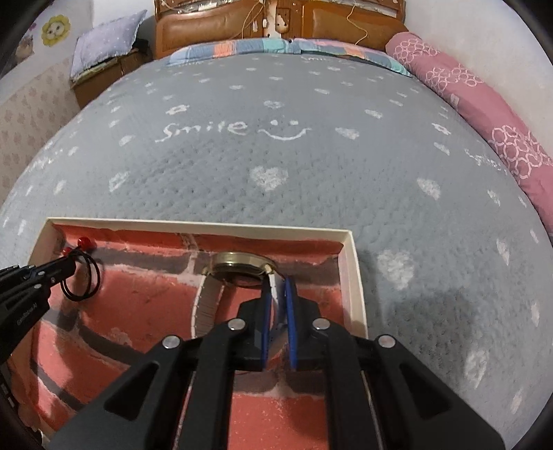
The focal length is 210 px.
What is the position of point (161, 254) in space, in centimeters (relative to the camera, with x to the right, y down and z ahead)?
(-9.7, 2.3, 16.0)

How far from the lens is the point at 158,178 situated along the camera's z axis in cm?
22.0

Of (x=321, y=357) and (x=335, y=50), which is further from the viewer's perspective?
(x=335, y=50)

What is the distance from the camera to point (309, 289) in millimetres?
148

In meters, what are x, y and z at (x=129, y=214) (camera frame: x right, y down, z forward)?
(-0.156, -0.013, 0.185)

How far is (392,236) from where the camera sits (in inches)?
7.06

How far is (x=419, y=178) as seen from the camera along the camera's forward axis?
232mm

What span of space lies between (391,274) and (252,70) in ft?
2.195

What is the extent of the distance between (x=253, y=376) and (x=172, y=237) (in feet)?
0.389

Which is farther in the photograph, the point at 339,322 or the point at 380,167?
the point at 380,167

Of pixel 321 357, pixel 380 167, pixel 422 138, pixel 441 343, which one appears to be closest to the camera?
pixel 321 357

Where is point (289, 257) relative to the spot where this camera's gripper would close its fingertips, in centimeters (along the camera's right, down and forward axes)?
(0.8, -1.4, 3.1)

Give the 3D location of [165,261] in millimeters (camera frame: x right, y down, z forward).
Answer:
(-92, 28, 157)

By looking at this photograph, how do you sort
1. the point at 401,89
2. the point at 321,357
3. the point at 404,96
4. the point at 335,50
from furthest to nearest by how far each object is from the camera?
the point at 335,50
the point at 401,89
the point at 404,96
the point at 321,357

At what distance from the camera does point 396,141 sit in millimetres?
287

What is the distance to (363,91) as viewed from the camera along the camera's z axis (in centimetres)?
44.3

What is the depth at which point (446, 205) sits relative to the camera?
0.670 ft

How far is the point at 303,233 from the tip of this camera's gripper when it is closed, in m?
0.039

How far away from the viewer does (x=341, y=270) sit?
0.150 meters

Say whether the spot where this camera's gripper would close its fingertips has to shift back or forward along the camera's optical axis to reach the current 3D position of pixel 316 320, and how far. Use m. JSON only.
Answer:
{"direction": "back", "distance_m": 0.051}

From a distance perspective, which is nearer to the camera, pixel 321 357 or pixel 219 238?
pixel 321 357

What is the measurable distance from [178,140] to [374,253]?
0.294m

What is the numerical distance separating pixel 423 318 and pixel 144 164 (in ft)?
1.167

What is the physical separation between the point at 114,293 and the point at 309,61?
0.930 meters

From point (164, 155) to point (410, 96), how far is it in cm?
70.5

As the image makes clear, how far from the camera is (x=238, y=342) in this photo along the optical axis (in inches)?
2.73

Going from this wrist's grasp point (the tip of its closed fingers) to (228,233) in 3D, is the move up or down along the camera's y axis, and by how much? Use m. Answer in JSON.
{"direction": "up", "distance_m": 0.032}
